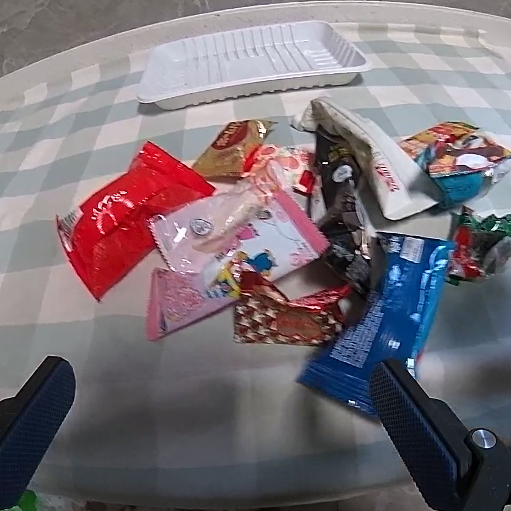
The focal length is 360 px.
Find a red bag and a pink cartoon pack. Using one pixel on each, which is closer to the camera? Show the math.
Red bag: at (124, 214), depth ≈ 24.9 cm
Pink cartoon pack: at (238, 243), depth ≈ 21.4 cm
Comparison: 21.4 < 24.9
Answer: pink cartoon pack
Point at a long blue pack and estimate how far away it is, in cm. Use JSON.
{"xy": [385, 320], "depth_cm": 16.9}
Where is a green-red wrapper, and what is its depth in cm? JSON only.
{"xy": [490, 241], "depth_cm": 19.5}
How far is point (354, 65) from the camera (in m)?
0.380
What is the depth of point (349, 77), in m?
0.367
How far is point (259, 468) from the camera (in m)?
0.169
